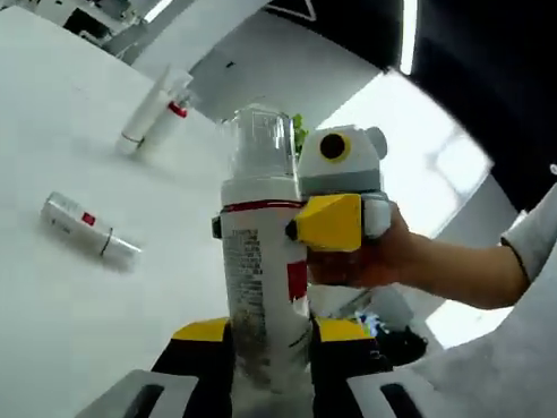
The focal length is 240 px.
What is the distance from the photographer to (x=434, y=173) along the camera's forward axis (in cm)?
211.0

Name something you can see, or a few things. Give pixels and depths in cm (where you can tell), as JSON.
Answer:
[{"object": "white table", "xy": [9, 312]}, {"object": "longer white tube", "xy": [152, 112], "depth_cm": 34.0}, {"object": "white bottle", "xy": [263, 278], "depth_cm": 8.9}, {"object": "white sleeve", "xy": [545, 232]}, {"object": "small silver tube", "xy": [91, 229], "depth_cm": 18.1}]

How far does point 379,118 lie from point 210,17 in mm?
2309

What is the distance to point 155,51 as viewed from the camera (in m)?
2.023

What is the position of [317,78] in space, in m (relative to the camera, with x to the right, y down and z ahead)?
(0.483, -1.594, 2.611)

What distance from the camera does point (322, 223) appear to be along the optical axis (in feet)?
0.281

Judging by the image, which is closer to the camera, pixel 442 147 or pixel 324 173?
pixel 324 173

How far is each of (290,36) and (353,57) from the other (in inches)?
38.31

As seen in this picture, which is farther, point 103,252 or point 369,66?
point 369,66

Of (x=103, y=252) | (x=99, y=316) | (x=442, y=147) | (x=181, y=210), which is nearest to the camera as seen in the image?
(x=99, y=316)

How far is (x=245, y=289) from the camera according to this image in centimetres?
9.1

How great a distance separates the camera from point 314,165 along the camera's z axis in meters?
0.200

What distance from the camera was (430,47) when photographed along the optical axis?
1.724 metres

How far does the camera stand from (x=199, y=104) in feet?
9.699

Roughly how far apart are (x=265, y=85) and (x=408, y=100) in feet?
5.741

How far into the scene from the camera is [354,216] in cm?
10.0

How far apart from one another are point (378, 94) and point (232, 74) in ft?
6.339

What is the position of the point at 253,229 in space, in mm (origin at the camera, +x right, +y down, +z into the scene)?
(-10, 8, 90)
